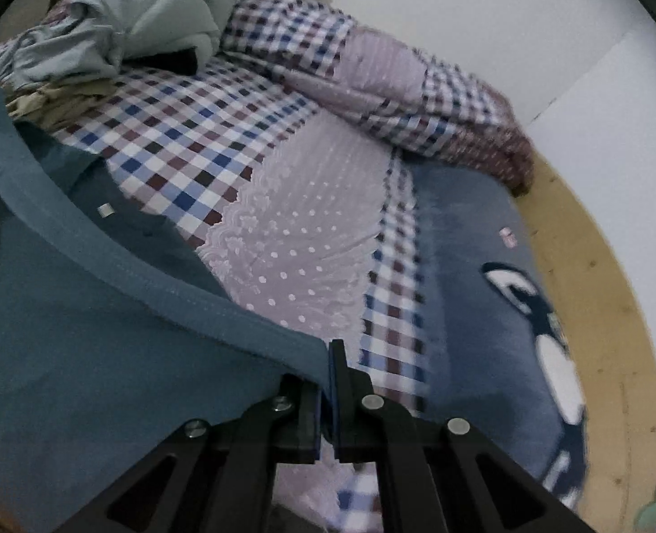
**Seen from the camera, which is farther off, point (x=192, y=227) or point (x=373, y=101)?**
Point (x=373, y=101).

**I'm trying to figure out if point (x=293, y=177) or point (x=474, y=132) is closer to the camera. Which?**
Point (x=293, y=177).

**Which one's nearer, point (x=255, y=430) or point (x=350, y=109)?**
Point (x=255, y=430).

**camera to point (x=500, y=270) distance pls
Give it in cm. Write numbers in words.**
Forty-three centimetres.

